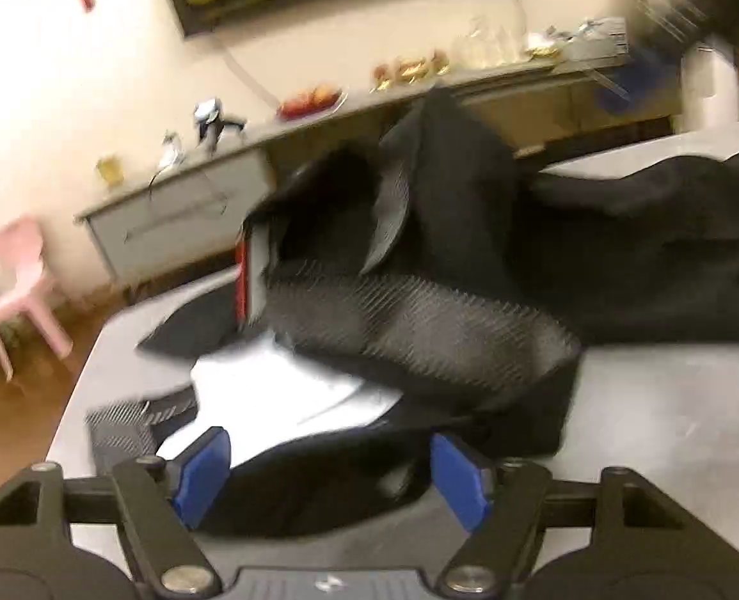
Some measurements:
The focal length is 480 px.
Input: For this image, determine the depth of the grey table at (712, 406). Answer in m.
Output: The camera is 0.21 meters from the grey table at (712, 406).
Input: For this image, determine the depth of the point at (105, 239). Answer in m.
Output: The camera is 1.38 meters from the point at (105, 239).
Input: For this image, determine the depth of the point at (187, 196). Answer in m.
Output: The camera is 1.38 meters from the point at (187, 196).
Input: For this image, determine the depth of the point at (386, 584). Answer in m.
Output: The camera is 0.06 meters from the point at (386, 584).
